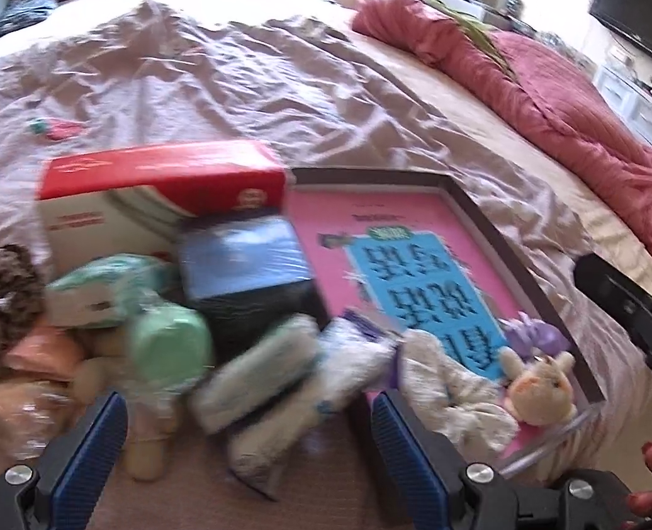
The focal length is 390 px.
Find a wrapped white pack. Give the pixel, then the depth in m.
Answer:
(256,387), 0.185 m

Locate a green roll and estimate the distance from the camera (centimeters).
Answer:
(171, 340), 17.5 centimeters

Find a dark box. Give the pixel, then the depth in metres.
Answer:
[250, 274], 0.221 metres

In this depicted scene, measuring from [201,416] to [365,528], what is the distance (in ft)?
0.39

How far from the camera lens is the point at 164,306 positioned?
18.2 cm

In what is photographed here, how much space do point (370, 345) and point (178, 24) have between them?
2.419ft

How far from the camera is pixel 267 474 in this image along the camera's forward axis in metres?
0.18

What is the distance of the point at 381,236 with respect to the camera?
36.4 cm

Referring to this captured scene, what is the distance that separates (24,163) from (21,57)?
12.88 inches

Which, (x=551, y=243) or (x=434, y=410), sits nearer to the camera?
(x=434, y=410)

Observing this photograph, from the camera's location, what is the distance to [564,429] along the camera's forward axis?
247 mm

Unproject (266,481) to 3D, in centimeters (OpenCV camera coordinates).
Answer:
(-2.8, 11.6, 18.3)

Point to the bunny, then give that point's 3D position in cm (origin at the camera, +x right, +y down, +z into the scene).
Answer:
(542,387), at (16.7, 8.6, 24.8)

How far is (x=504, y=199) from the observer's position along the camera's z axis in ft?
1.53

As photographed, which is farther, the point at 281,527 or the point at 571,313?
the point at 571,313

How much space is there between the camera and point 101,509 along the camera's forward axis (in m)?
0.15

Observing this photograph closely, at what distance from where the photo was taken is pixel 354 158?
438 mm

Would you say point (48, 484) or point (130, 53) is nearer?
point (48, 484)

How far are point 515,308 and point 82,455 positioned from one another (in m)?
0.38

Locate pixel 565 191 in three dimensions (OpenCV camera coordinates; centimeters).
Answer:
(47.3, -14.7, 64.0)

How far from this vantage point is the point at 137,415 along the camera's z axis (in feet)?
0.57
